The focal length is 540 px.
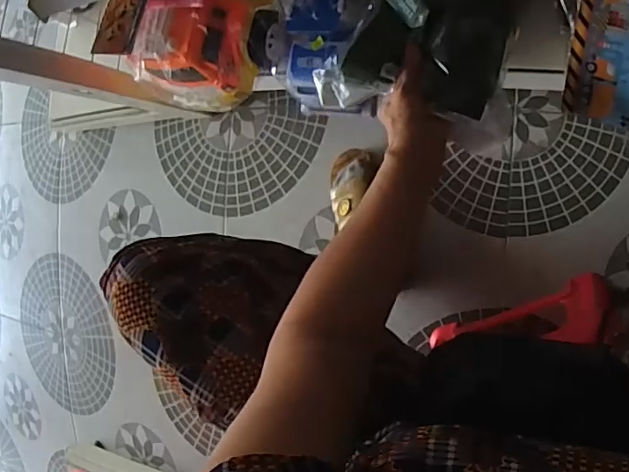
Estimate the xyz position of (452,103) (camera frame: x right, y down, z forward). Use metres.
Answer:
(0.132, -0.131, 0.512)

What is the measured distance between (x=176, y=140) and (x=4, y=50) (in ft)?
1.433

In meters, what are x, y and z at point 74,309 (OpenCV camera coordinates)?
(-0.558, 0.160, 1.146)

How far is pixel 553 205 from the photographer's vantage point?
2.429 feet

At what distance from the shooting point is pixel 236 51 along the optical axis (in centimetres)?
68.5

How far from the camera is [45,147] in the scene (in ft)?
3.828

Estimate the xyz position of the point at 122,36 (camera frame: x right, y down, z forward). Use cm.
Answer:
(-25.2, -23.8, 61.8)

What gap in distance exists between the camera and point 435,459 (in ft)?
0.906

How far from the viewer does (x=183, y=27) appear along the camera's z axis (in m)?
0.610

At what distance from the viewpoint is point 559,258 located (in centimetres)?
73.9

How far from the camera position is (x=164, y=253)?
512mm

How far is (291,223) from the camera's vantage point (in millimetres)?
906

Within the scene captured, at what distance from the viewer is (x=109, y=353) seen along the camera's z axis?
110.3 cm
